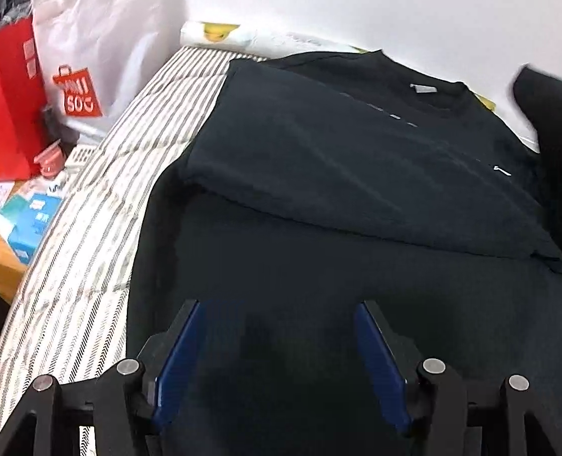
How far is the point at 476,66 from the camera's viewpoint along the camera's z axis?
0.416 meters

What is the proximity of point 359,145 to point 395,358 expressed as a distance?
240 mm

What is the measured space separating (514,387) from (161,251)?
0.181 meters

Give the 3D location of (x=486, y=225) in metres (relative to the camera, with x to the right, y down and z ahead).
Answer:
(0.211, -0.002, 0.267)

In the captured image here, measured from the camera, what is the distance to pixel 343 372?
15.9 centimetres

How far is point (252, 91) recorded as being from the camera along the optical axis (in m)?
0.288

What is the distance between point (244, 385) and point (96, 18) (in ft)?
1.495

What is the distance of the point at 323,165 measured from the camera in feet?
0.791

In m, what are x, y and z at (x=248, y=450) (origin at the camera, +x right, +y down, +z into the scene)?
(-0.016, 0.110, 0.123)

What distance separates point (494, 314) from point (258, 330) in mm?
187

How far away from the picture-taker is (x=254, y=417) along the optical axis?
13.6 cm

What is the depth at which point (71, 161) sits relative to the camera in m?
0.410

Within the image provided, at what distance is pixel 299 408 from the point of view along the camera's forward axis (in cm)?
14.2

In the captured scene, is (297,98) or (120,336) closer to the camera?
(120,336)

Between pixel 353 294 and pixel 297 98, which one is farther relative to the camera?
pixel 297 98

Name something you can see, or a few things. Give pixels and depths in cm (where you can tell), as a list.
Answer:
- white plastic bag (100,40): 31.3 cm
- striped bed (85,240): 18.2 cm
- raised sleeve (561,140)
- black sweatshirt (336,190): 23.7 cm

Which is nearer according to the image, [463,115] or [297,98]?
[297,98]

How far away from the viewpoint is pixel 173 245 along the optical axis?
0.184 metres
